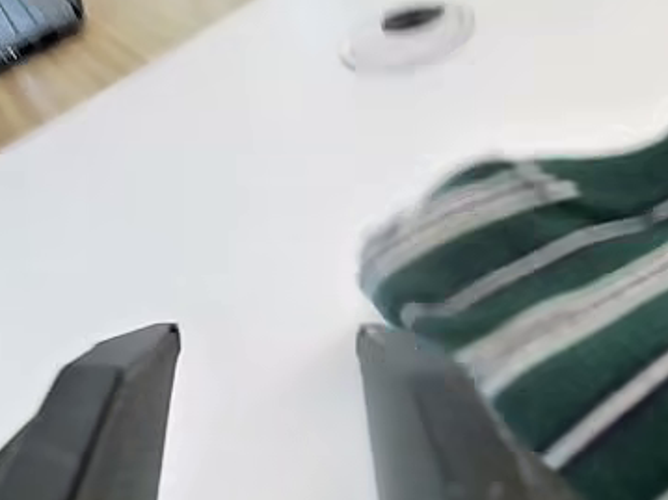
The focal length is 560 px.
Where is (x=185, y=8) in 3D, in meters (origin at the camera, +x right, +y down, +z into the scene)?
(-0.110, -0.178, 0.413)

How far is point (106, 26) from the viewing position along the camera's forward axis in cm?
43.3

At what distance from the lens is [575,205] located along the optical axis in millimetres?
171

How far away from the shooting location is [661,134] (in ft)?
0.63

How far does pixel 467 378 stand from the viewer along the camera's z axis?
3.07 inches

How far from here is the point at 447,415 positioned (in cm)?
6.9

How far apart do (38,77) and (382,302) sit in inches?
14.39

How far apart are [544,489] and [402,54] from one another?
0.817 feet

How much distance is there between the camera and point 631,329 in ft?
0.44

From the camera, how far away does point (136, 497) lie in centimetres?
7.0

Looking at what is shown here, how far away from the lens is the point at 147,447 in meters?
0.07

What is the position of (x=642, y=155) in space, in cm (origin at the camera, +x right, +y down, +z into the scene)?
(9.0, -2.7, 18.4)

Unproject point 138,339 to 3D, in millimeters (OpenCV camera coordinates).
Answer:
(-30, 14, 82)

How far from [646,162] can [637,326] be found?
0.07 meters

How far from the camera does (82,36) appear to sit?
1.429 ft

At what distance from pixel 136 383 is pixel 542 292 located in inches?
4.26

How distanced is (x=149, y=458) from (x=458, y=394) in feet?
0.14
